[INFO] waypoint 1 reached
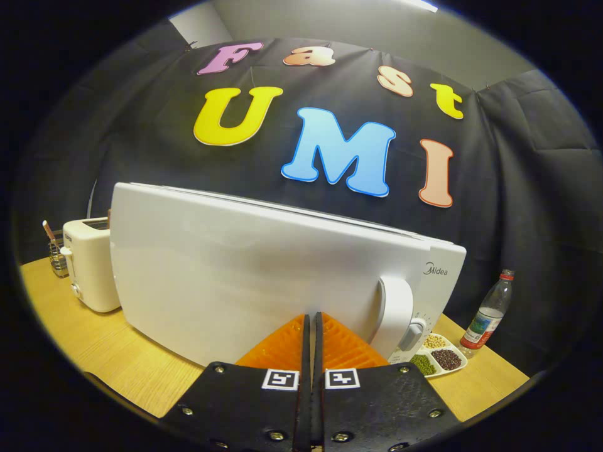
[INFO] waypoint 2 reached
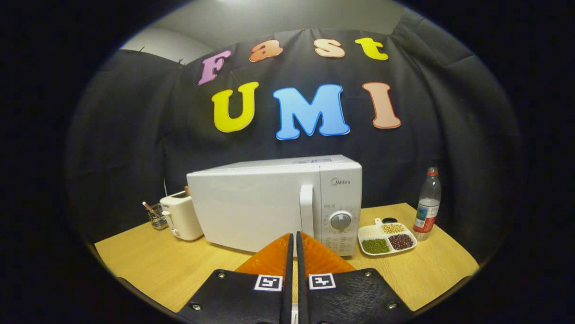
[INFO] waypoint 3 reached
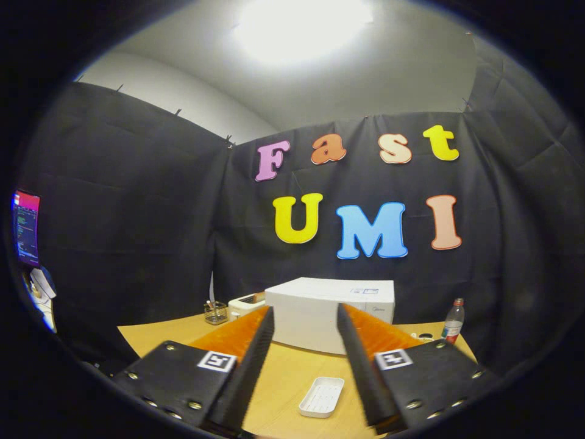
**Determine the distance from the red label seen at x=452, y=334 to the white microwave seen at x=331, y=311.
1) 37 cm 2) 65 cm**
1

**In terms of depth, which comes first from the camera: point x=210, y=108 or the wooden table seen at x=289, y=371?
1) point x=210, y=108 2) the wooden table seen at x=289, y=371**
2

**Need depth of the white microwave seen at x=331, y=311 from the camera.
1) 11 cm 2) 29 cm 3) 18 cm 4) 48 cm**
4

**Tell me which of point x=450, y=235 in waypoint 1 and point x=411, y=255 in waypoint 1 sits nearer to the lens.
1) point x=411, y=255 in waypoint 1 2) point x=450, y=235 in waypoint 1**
1

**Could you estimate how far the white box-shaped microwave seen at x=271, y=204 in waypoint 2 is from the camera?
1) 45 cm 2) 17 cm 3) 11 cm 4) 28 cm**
4

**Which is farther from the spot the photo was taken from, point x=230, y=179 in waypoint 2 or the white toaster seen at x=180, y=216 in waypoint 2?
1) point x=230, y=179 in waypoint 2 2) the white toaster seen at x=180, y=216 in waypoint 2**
2

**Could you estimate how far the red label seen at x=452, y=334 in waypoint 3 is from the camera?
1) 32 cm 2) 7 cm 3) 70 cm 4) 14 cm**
1

